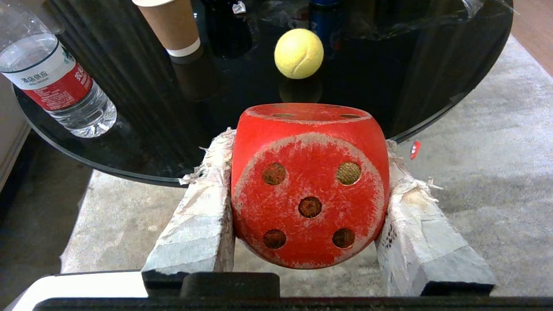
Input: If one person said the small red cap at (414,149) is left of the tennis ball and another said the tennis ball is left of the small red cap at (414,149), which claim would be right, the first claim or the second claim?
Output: the second claim
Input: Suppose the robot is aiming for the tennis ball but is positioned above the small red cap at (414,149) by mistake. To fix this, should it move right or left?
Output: left
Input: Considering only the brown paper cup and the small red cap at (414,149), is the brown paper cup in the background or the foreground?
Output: the foreground
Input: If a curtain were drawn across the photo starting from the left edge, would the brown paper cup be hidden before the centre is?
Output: yes
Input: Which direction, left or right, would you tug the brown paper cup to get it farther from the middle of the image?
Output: left
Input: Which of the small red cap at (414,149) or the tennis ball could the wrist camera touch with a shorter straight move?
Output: the tennis ball
